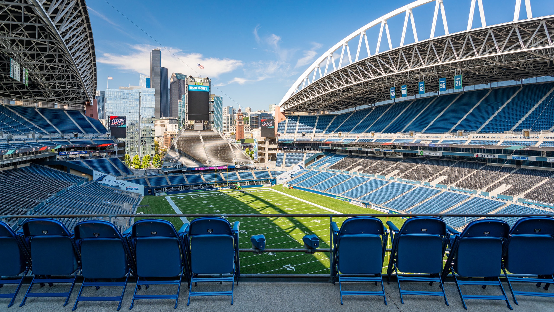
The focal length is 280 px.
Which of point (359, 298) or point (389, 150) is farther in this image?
point (389, 150)

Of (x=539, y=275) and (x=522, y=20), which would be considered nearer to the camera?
(x=539, y=275)

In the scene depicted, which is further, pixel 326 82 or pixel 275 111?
pixel 275 111

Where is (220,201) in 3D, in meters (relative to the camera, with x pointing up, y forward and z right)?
(-5.49, 34.00, -6.79)

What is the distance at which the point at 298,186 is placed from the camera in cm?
4359

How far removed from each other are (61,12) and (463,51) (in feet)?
102

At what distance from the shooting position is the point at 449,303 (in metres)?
3.50

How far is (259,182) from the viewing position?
48281 mm

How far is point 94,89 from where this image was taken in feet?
139

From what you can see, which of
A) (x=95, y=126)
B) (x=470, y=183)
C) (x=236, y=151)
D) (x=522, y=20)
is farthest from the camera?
(x=236, y=151)

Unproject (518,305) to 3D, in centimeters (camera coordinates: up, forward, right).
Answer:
(-182, 344, 293)

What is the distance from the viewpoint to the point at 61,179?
2911 cm

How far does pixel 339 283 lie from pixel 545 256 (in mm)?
2648

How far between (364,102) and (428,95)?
38.3 feet

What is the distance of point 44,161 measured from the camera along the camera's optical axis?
35281 millimetres

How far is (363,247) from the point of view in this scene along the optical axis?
367 cm

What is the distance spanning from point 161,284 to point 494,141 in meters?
33.8

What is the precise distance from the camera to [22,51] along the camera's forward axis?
20938 mm

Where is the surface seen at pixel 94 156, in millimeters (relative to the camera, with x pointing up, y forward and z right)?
(-145, 42125, -27196)

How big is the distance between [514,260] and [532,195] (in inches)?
983

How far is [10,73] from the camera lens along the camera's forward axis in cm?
2081

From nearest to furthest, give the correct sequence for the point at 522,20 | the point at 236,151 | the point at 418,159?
the point at 522,20, the point at 418,159, the point at 236,151

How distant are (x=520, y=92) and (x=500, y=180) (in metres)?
12.9
